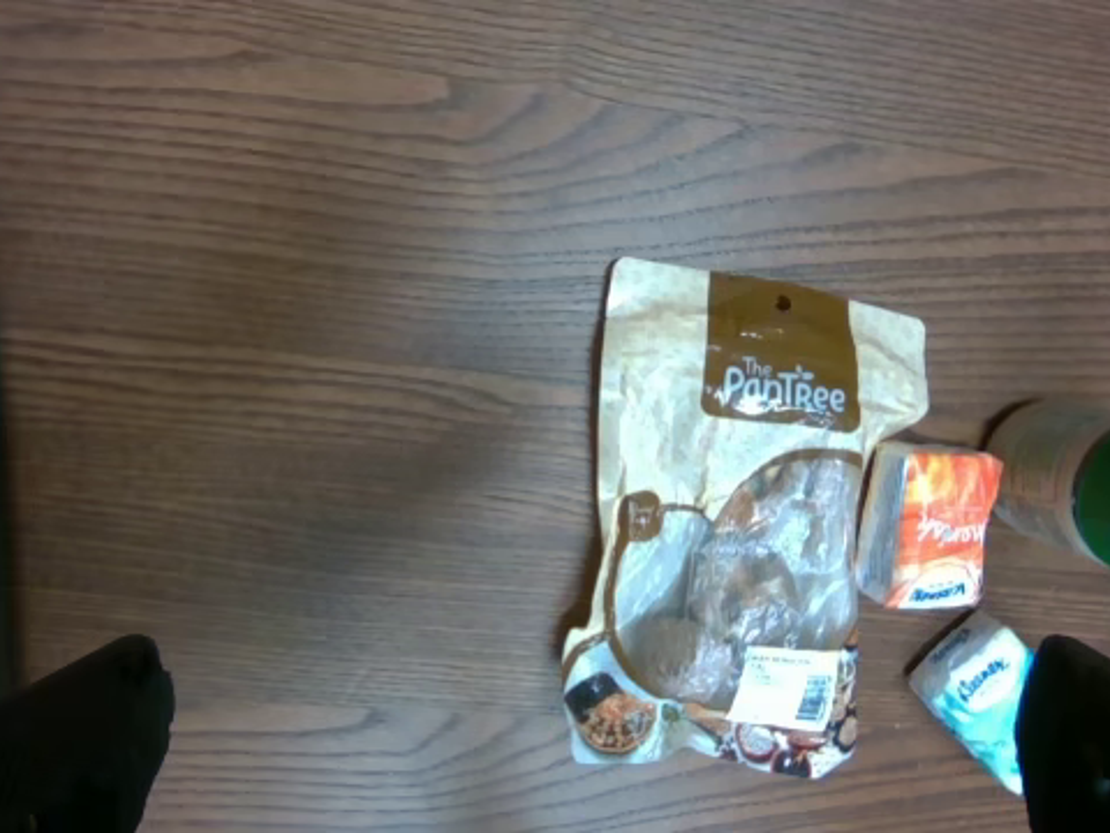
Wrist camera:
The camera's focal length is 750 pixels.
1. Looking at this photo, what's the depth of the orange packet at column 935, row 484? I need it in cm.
33.3
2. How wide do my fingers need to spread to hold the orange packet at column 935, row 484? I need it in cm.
5.4
